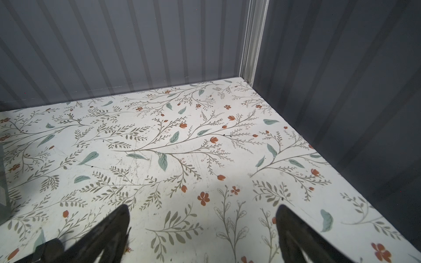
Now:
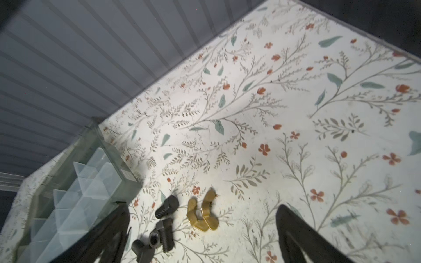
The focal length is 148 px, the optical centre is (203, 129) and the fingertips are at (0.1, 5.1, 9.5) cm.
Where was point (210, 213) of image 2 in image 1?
out of view
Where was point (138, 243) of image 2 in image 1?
out of view
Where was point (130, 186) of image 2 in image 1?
out of view
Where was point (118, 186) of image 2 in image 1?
out of view
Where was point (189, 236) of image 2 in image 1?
out of view
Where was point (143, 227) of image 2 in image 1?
out of view
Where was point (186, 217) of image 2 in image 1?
out of view
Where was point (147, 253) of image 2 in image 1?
out of view
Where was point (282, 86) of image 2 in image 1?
[232, 142]
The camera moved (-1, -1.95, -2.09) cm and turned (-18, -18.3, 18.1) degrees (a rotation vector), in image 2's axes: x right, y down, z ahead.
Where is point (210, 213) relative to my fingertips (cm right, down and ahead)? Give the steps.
Match in image 1: out of view, so can't triangulate
Depth ≈ 21.8 cm
Right of the camera ≈ 0.9 cm
Down from the camera ≈ 11.6 cm
From the fingertips = (right, down, depth) - fingertips = (0.9, 11.6, 21.8) - (0.1, 5.1, 9.5) = (0.8, 6.5, 12.3) cm
If I closed now, would that point be between the fingertips? no
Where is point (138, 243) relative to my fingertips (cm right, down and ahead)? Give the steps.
Match in image 1: out of view, so can't triangulate
Depth ≈ 24.9 cm
Right of the camera ≈ -11.0 cm
Down from the camera ≈ 18.1 cm
From the fingertips = (right, down, depth) - fingertips = (-11.0, 18.1, 24.9) - (0.1, 5.1, 9.5) = (-11.1, 13.0, 15.4) cm
If I closed now, would that point be between the fingertips? no
